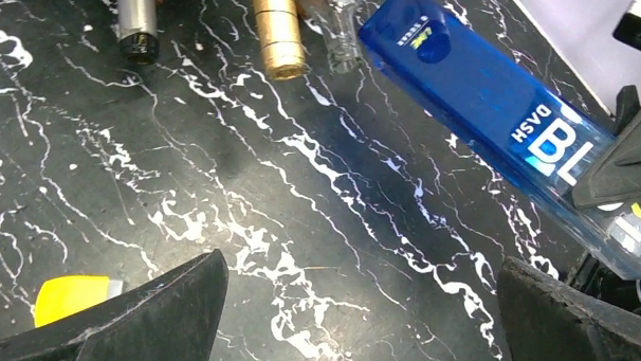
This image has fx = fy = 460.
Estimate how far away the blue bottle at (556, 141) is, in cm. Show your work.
True span ~ 6.4 cm
Opposite edges: (520, 189), (579, 112)
Span in pixels = sqrt((579 - 520)**2 + (189 - 112)**2) = 97 px
Depth = focal length * true span / span in pixels = 460 * 6.4 / 97 = 30.4 cm
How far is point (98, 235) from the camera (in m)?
0.35
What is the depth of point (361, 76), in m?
0.49
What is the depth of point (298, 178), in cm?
43.0
